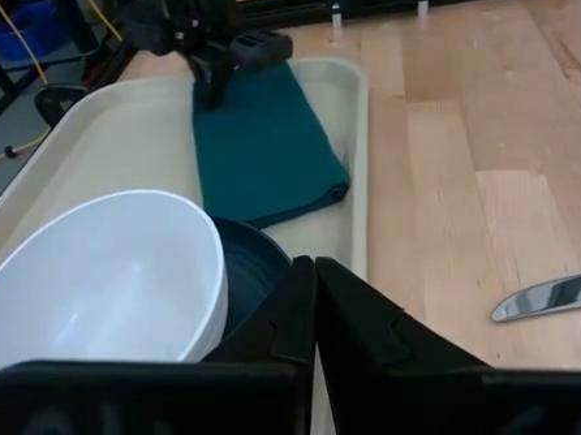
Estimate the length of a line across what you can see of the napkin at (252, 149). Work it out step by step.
Physical size ≈ 12.3 cm
Edge pixels: (198, 168), (321, 125)
Size in the image = sqrt((321 - 198)^2 + (168 - 125)^2) = 130 px
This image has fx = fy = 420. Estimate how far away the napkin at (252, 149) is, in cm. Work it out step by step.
Depth = focal length * physical size / size in the image = 420 * 12.3 / 130 = 39.7 cm
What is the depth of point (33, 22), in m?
3.146
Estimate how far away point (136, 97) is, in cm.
53.4
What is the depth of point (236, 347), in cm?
6.2
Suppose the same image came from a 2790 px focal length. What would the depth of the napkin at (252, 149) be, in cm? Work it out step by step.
Depth = focal length * physical size / size in the image = 2790 * 12.3 / 130 = 264.0 cm
